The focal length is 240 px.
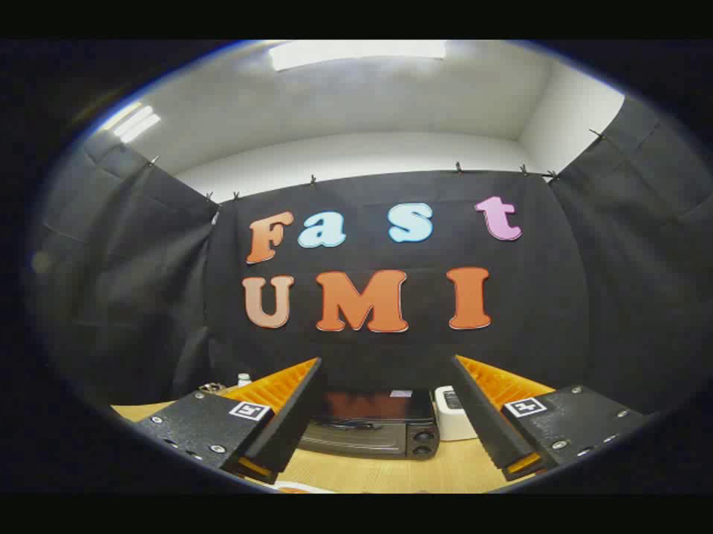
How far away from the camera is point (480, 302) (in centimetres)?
83.8

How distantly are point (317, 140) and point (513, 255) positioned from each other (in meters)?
2.159

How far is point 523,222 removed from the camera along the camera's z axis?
868 mm

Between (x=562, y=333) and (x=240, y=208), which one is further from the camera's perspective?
(x=240, y=208)

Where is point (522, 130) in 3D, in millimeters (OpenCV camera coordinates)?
(1708, -1761, 1741)

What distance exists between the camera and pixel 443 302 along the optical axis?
0.878m

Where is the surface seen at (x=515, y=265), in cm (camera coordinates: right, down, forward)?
(63.8, -1.5, 83.4)

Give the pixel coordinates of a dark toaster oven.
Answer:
[371,429]

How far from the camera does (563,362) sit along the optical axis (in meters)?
0.650

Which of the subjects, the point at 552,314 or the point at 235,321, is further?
the point at 235,321

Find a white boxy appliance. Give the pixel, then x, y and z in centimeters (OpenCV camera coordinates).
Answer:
[454, 413], at (20.9, 37.7, 41.4)

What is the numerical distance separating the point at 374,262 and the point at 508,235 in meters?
0.594

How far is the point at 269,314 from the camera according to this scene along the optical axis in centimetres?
107.7

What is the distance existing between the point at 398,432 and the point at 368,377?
1.897 ft

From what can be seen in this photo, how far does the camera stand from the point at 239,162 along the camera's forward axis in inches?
85.70

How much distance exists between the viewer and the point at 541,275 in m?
0.785

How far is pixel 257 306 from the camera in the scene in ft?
3.636

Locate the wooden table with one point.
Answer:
[425, 471]

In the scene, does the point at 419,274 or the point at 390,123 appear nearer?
the point at 419,274

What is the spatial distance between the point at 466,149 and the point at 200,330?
8.756 ft
